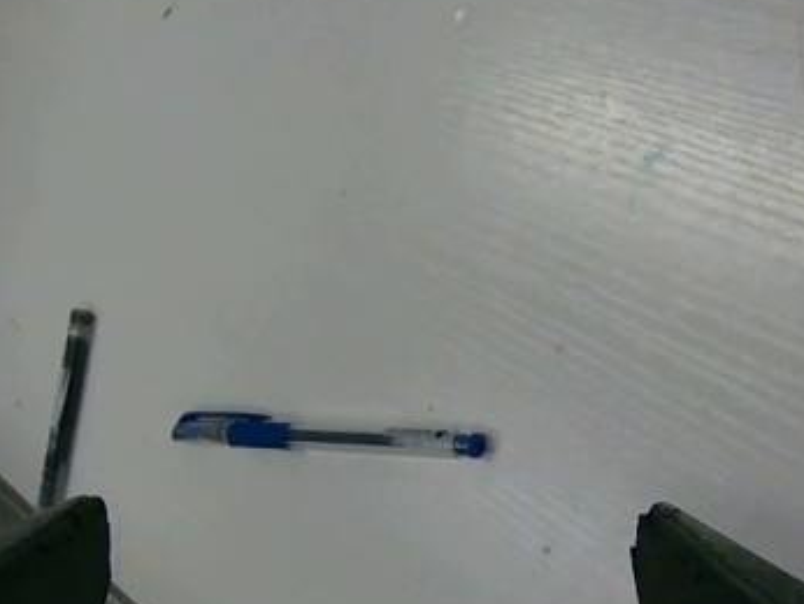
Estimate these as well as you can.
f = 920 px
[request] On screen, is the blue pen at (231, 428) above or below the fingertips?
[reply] In the shot, the blue pen at (231, 428) is above the fingertips.
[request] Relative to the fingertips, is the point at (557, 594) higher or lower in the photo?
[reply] In the photo, the point at (557, 594) appears lower than the fingertips.
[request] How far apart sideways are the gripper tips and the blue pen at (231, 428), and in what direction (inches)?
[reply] Roughly 2.4in left for the blue pen at (231, 428).
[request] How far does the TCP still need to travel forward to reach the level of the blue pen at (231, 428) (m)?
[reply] Around 0.139m to go.
